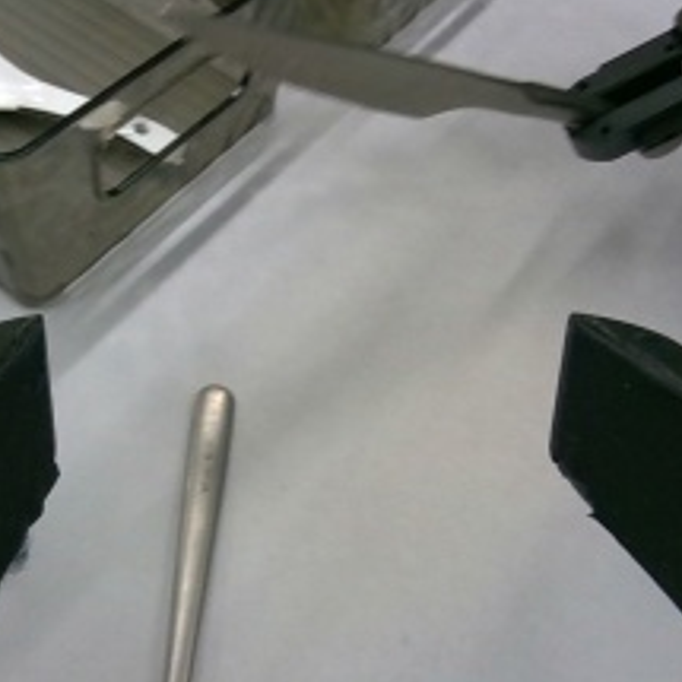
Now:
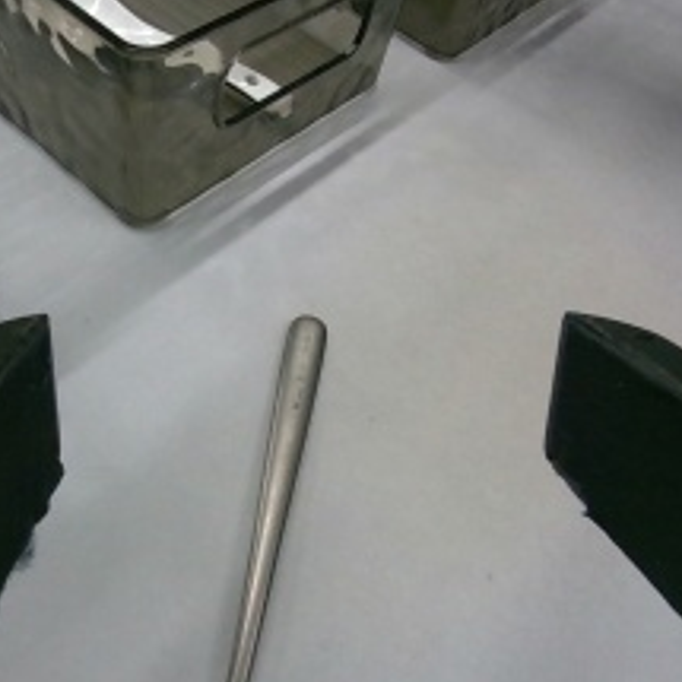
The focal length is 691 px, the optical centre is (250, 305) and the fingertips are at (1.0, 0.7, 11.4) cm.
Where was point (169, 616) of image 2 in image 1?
out of view
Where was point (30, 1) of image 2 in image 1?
out of view
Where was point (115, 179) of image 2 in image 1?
[1, 264]
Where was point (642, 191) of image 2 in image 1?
[547, 203]
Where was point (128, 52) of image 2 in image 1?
out of view
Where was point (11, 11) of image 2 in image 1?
out of view
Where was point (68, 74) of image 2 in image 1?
out of view
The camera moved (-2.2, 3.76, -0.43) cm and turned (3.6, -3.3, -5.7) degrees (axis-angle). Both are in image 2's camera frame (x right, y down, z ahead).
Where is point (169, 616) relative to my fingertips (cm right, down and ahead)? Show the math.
In image 1: out of view, so can't triangulate
Depth ≈ 17.9 cm
Right of the camera = (x - centre x) · depth / focal length = (169 - 250) · 17.9 / 691 = -2.1 cm
Down from the camera = (y - centre y) · depth / focal length = (616 - 305) · 17.9 / 691 = 8.1 cm
From the fingertips = (right, down, depth) - fingertips = (-2.1, 8.1, 17.9) - (1.0, 0.7, 11.4) = (-3.1, 7.4, 6.5) cm
Between the fingers? no
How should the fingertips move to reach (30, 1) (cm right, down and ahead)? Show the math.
In image 1: out of view, so can't triangulate
Depth ≈ 21.5 cm
Right of the camera = (x - centre x) · depth / focal length = (30 - 250) · 21.5 / 691 = -6.8 cm
Down from the camera = (y - centre y) · depth / focal length = (1 - 305) · 21.5 / 691 = -9.5 cm
From the fingertips = (right, down, depth) - fingertips = (-6.8, -9.5, 21.5) - (1.0, 0.7, 11.4) = (-7.8, -10.2, 10.1) cm
Between the fingers? no
